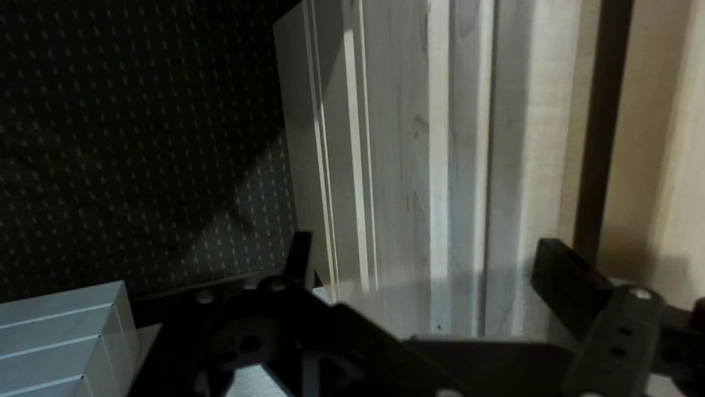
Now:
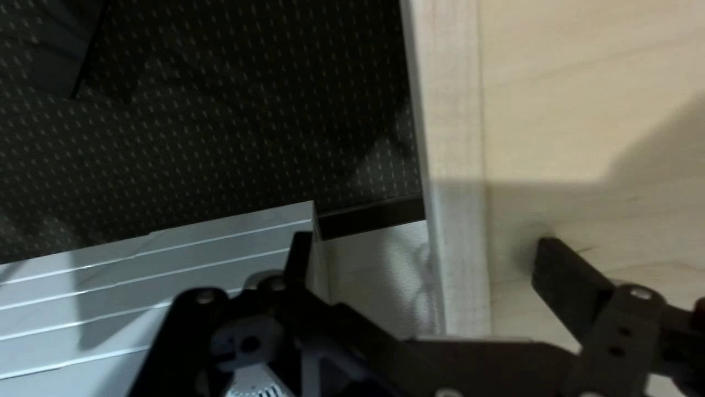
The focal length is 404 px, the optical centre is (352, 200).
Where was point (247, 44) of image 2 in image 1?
[61, 104]
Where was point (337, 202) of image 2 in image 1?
[169, 281]
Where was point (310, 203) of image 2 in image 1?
[120, 283]
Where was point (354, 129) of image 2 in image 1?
[190, 202]
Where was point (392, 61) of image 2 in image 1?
[231, 135]
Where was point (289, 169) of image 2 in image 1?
[111, 243]
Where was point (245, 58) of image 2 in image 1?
[59, 119]
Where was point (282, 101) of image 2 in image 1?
[104, 168]
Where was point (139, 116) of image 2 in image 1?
out of view
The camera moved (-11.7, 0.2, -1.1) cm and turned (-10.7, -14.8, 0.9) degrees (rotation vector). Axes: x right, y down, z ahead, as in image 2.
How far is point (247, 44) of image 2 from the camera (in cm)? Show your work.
Same point in image 1: (61, 104)
Lens distortion: small
Corrected for the turn = (61, 104) rotated by (10.7, 14.8, -0.9) degrees = (184, 42)
Shift in x = 184 - 247 = -63 px
Pixels from centre = 184 - 352 = -168 px
Depth = (focal length * move right - pixels from centre * move ahead) / shift = (404 * (-11.7) - (-168) * (-1.1)) / (-63) = (-4726.8 - 184.8) / (-63) = -4911.6 / (-63) = 78.0 cm
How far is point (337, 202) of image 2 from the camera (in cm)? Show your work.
Same point in image 1: (169, 281)
Lens distortion: small
Corrected for the turn = (169, 281) rotated by (10.7, 14.8, -0.9) degrees = (287, 203)
Shift in x = 287 - 337 = -50 px
Pixels from centre = 287 - 352 = -65 px
Depth = (focal length * move right - pixels from centre * move ahead) / shift = (404 * (-11.7) - (-65) * (-1.1)) / (-50) = (-4726.8 - 71.5) / (-50) = -4798.3 / (-50) = 96.0 cm
